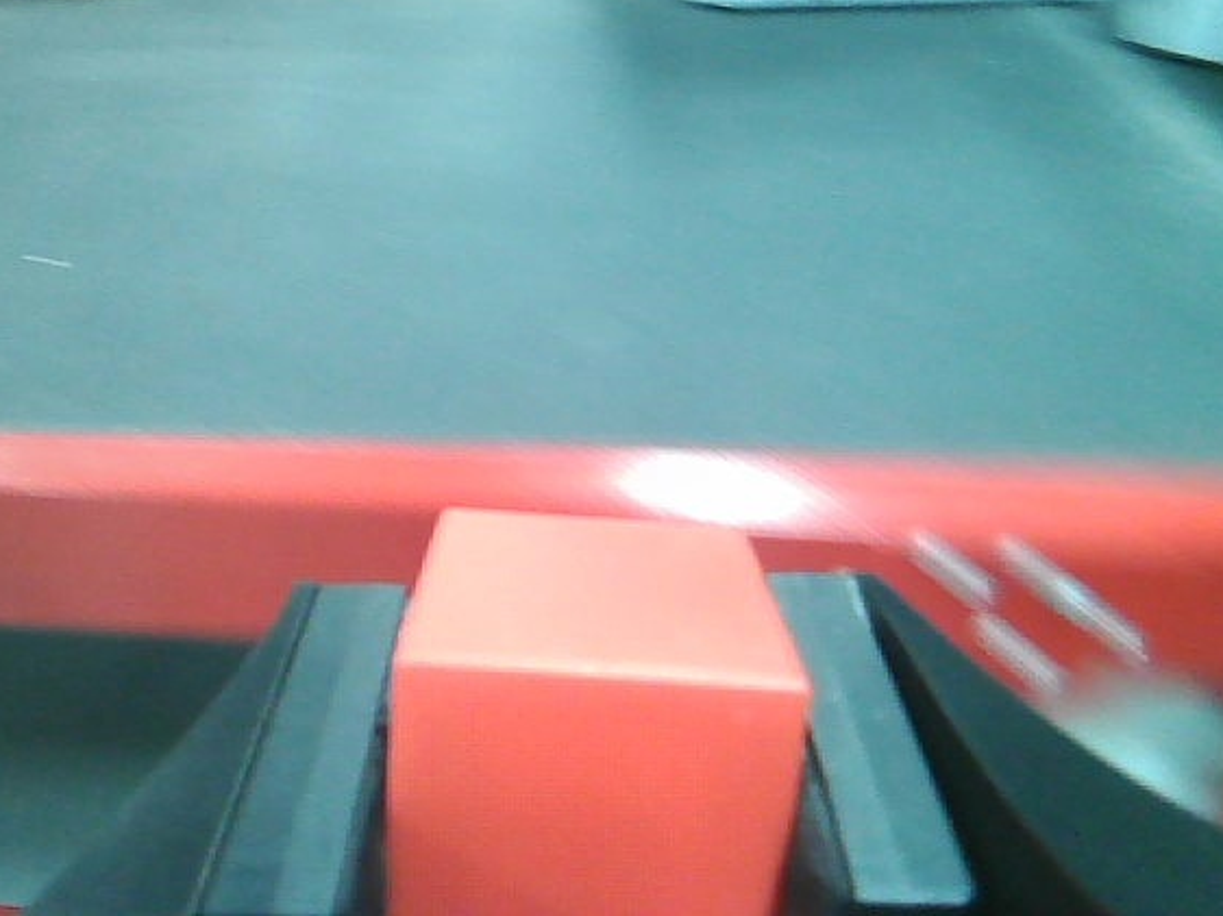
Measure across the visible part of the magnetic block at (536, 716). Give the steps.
Physical span ~ 3.6 cm
Edges: (389, 710), (807, 729)
Apparent span = sqrt((807 - 389)**2 + (729 - 710)**2) = 418 px
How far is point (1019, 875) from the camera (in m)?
0.073
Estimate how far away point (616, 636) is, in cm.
8.8
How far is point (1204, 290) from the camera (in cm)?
64.1
